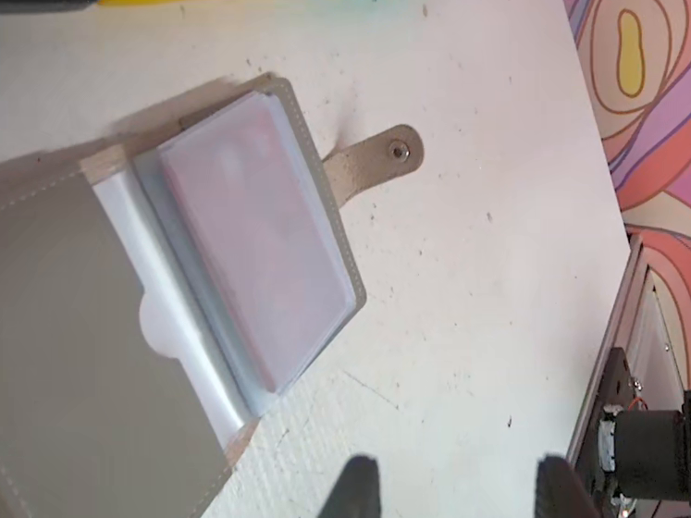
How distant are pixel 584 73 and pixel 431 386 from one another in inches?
19.52

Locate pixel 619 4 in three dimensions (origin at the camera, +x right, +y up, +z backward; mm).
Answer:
(309, 268, -629)

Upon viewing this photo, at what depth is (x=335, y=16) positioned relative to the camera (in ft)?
1.000

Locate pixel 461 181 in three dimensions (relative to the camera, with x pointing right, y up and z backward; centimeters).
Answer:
(7.5, 4.7, -38.8)

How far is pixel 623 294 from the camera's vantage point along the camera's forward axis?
0.632 meters

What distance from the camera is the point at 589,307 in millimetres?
553

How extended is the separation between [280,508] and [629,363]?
47.1 centimetres

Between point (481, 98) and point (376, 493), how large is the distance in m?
0.368

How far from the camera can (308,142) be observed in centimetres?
27.3

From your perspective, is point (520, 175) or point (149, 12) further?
point (520, 175)

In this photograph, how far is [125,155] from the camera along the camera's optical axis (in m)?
0.214

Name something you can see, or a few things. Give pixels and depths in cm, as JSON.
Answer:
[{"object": "card holder", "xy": [25, 366], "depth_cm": 17.5}]

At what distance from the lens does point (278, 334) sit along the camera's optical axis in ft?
0.803

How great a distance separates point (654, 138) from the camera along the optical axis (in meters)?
0.672

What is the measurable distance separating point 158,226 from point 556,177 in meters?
0.402

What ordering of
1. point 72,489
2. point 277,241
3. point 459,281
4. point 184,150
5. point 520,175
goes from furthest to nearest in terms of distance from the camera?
1. point 520,175
2. point 459,281
3. point 277,241
4. point 184,150
5. point 72,489

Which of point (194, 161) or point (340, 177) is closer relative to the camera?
point (194, 161)

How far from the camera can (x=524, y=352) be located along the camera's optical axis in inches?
17.03
